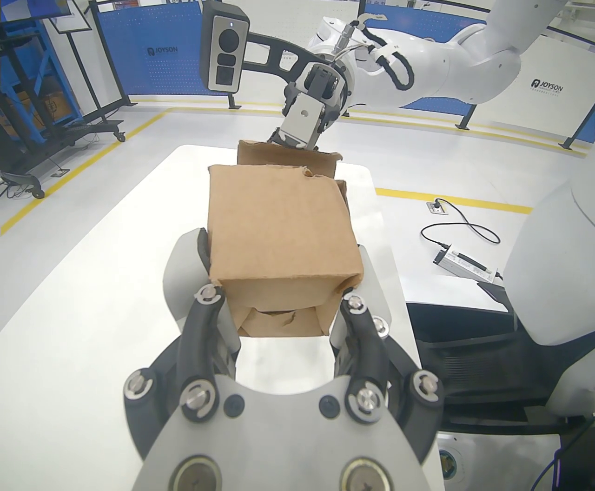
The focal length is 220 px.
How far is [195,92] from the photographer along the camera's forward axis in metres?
2.812

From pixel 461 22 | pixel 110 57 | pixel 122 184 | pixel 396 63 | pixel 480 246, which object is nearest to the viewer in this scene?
pixel 396 63

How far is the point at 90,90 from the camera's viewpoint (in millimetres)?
2258

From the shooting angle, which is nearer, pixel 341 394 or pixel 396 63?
pixel 341 394

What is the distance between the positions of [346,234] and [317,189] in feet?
0.098

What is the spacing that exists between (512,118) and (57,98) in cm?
517.8

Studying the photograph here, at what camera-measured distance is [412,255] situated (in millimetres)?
1233

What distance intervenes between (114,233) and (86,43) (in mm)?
3490

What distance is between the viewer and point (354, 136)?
2.329 metres

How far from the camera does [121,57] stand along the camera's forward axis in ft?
8.324

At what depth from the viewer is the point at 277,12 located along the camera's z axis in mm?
2086

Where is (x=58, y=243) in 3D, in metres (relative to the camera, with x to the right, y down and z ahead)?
(-1.311, -0.038, 1.208)

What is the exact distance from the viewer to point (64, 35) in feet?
6.204

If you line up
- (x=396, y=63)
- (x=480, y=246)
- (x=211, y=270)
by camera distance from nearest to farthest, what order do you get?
1. (x=211, y=270)
2. (x=396, y=63)
3. (x=480, y=246)

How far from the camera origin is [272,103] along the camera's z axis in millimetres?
2814

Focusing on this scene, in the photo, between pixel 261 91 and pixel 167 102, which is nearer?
pixel 261 91

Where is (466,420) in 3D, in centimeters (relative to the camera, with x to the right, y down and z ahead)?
(46.9, 44.0, 52.5)

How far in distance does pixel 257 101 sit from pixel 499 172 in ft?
9.061

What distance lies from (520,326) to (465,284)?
0.595 ft

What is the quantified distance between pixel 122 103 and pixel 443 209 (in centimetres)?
401.4

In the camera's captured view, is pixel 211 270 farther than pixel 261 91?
No

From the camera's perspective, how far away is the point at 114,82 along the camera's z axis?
2.720m

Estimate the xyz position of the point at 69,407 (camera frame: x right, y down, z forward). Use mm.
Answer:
(-253, 185, 234)
